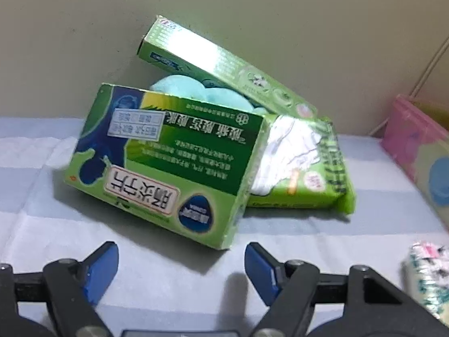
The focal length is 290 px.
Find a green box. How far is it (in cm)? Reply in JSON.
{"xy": [166, 165], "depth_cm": 15.5}
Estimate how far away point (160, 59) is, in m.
0.250
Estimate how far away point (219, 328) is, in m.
0.125
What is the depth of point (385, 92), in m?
0.302
